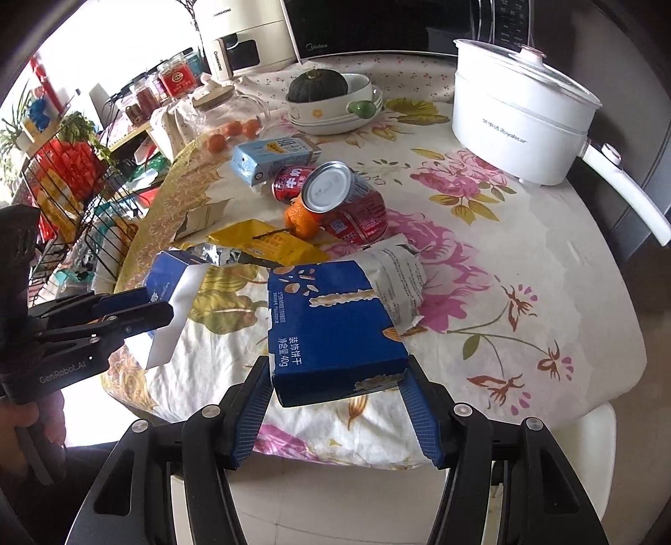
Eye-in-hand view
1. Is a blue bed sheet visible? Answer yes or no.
no
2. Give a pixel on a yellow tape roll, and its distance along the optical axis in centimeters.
I can't tell, because I don't see any yellow tape roll.
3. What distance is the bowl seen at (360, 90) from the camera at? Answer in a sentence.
The estimated depth of the bowl seen at (360, 90) from the camera is 30.3 cm.
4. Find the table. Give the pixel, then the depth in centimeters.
(545, 302), 20.3 cm
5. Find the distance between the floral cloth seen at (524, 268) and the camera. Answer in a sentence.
The floral cloth seen at (524, 268) lies at roughly 22.3 cm from the camera.
